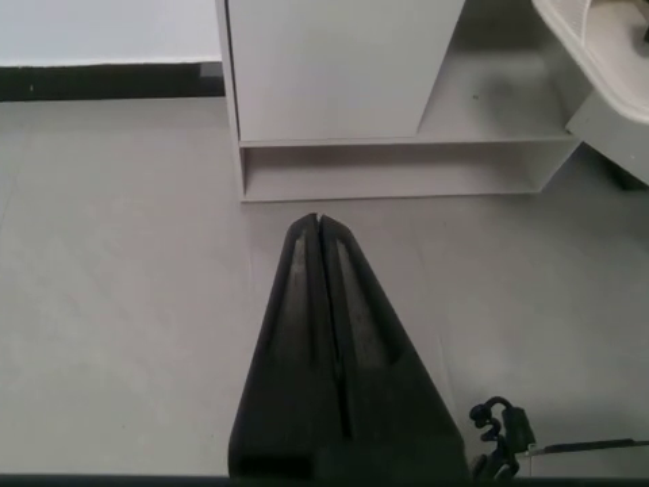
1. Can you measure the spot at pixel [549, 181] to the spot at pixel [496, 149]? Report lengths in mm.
roughly 112 mm
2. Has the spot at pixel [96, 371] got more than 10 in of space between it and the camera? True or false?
true
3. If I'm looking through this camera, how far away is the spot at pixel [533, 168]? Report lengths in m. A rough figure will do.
0.75 m.
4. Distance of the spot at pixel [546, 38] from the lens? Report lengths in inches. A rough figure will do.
Somewhere near 27 in.
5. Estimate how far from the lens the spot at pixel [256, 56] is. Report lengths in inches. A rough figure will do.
It's about 19 in away.
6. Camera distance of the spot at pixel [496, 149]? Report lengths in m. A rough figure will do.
Maybe 0.77 m.
